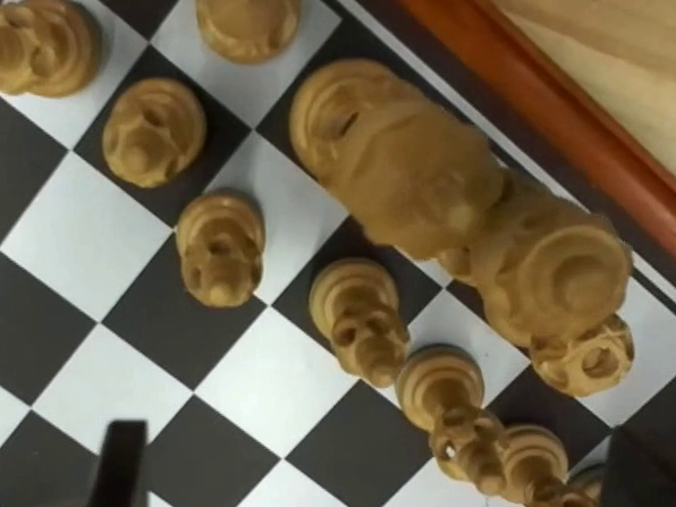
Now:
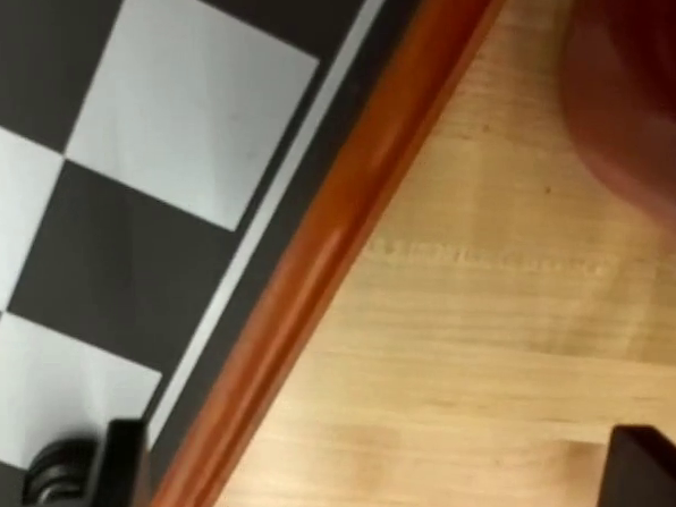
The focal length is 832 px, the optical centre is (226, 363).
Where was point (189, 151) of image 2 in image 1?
out of view
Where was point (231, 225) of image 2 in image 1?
out of view
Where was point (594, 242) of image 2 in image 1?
out of view
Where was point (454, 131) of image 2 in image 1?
out of view
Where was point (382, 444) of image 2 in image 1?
out of view
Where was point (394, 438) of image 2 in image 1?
out of view
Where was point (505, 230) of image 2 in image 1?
out of view
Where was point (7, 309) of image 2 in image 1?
out of view
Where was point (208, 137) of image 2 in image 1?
out of view
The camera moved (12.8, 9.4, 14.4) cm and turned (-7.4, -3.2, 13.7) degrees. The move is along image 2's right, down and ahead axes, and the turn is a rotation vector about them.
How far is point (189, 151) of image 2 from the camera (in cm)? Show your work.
Match in image 1: out of view, so can't triangulate
Estimated depth: about 17.6 cm
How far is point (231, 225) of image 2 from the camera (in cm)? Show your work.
Match in image 1: out of view, so can't triangulate
Estimated depth: about 18.3 cm
